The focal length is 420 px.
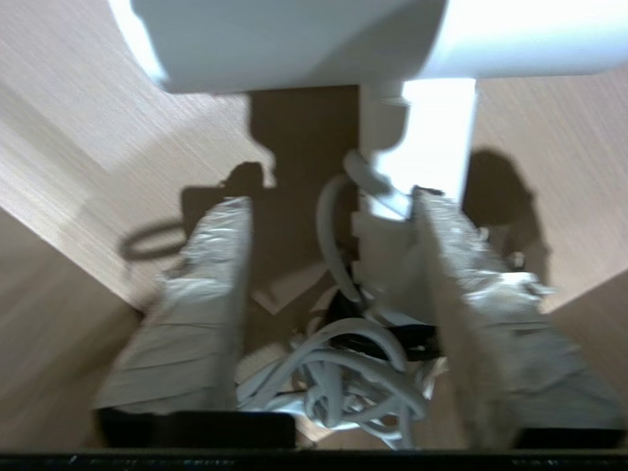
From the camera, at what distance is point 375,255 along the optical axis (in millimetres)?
139

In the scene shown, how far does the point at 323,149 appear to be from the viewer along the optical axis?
0.164 metres

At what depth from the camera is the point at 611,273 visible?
18.9 cm

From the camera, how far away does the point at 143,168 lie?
160 millimetres

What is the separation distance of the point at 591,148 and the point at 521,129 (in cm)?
2.9

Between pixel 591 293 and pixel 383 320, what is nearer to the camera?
pixel 383 320

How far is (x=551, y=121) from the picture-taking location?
0.155 m

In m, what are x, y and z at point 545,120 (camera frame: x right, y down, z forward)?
(0.084, -0.042, 0.155)

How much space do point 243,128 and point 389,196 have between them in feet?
0.209

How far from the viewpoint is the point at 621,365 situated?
169 millimetres

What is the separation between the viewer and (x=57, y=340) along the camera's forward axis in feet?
0.512

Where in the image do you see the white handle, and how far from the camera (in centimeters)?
(428,147), 12.2 centimeters

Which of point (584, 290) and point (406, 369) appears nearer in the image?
point (406, 369)

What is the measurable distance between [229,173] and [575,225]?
0.142 meters

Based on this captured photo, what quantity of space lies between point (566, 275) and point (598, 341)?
29 mm

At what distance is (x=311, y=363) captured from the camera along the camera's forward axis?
0.500ft

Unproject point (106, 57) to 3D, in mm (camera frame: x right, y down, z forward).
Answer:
(-71, -61, 141)
